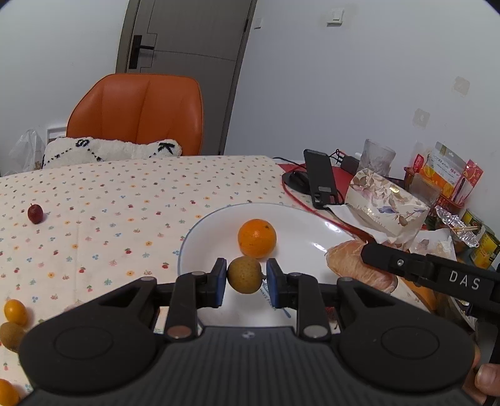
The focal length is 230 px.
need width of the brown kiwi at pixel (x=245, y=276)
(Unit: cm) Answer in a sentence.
A gripper closing on the brown kiwi at pixel (x=245, y=276) needs an opening of about 2.3 cm.
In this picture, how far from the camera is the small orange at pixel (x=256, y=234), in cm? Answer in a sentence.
The estimated depth of the small orange at pixel (x=256, y=234) from the camera is 23.1 cm.
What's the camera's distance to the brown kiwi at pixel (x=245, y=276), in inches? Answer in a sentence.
The depth of the brown kiwi at pixel (x=245, y=276) is 5.5 in.
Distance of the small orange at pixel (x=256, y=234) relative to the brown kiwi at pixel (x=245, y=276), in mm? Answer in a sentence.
Between the brown kiwi at pixel (x=245, y=276) and the small orange at pixel (x=256, y=234), the distance is 94 mm.
